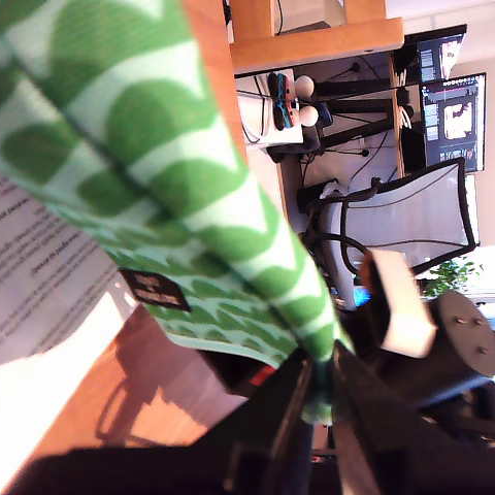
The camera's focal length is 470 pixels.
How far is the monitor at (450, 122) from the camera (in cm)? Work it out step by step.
Actual span ~ 37.8 cm
Endpoints: (422, 122), (484, 122)
Apparent span = 484 - 422 = 62 px
Depth = focal length * actual span / apparent span = 470 * 37.8 / 62 = 286.5 cm
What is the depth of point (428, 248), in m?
2.120
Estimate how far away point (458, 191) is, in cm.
200.7
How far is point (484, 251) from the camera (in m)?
3.812
